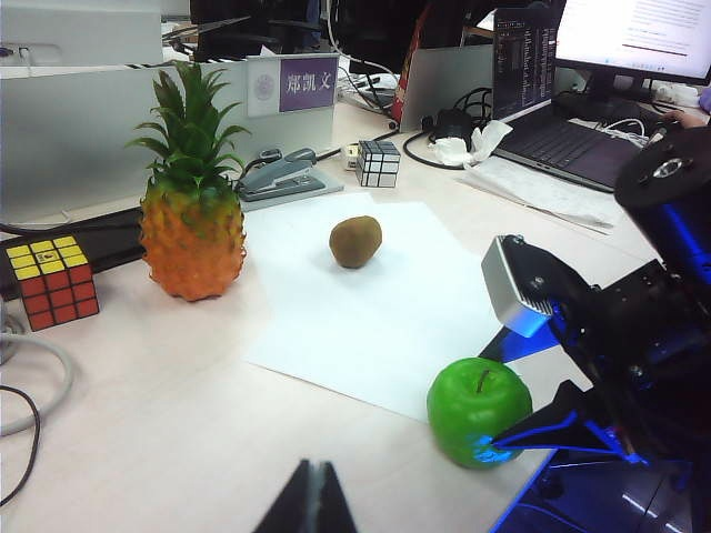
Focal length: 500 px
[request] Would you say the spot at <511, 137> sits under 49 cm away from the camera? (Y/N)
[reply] N.
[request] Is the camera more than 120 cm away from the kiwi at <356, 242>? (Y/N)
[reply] N.
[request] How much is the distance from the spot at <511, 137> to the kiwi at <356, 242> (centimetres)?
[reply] 63.6
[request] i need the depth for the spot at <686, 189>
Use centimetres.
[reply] 25.9
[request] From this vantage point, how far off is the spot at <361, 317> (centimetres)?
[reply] 53.4
